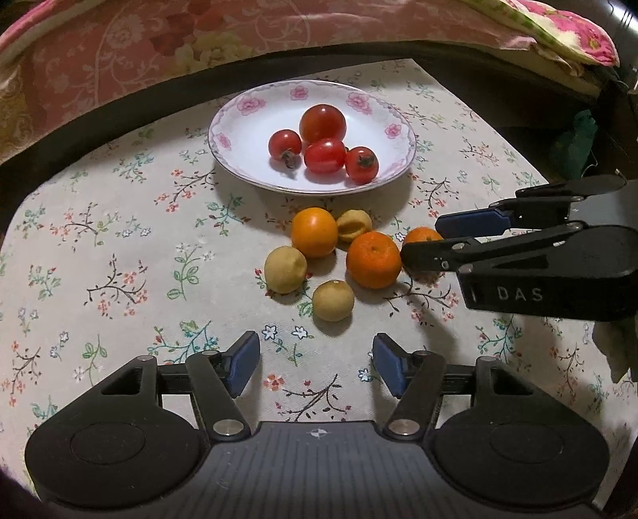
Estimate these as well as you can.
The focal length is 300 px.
What's the depth of the spot at 515,417 in this frame? Roughly is fine.
about 5 cm
nearer the camera? the spot at 323,157 or the spot at 406,409
the spot at 406,409
Which is the more faraway one, the spot at 533,204 or the spot at 221,248?
the spot at 221,248
